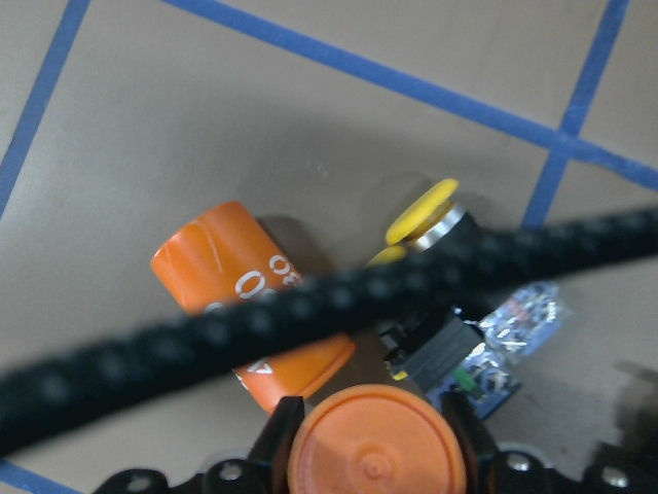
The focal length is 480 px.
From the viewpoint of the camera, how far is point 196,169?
0.755ft

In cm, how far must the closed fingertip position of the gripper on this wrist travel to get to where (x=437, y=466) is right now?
3.9

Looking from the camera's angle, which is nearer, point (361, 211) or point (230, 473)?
point (230, 473)

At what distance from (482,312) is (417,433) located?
86 millimetres

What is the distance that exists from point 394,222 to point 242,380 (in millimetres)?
100

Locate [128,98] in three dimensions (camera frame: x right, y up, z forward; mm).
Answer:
(-99, 73, 231)

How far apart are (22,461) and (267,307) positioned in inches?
5.93

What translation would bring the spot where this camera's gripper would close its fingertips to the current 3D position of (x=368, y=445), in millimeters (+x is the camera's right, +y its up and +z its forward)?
(-3, 5, -32)

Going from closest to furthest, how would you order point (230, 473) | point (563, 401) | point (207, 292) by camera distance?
point (230, 473) → point (207, 292) → point (563, 401)

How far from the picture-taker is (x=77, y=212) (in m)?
0.231

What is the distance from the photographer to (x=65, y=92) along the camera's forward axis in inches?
9.13

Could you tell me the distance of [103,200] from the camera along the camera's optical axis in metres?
0.231

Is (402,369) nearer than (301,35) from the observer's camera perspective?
Yes

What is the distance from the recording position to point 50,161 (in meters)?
0.231

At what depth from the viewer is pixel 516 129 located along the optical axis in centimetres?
22.7

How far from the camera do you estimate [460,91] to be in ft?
0.748

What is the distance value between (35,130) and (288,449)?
0.661 ft

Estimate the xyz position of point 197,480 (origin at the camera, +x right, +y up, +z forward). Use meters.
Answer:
(-0.032, -0.054, 0.112)

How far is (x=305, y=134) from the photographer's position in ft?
0.753

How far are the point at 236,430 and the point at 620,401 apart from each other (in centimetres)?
18.1

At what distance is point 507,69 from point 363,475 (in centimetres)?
19.3

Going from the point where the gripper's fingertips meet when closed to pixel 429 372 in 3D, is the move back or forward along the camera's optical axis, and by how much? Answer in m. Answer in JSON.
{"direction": "forward", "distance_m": 0.039}

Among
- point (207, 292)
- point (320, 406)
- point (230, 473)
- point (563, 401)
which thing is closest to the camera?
point (230, 473)

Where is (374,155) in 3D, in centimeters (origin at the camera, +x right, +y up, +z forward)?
(2.1, 4.5, 22.9)

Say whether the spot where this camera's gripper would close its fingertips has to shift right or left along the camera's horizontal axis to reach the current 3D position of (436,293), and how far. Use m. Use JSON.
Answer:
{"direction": "right", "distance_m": 0.032}

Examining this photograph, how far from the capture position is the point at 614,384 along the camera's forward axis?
0.223 meters

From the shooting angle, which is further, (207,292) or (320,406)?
(207,292)
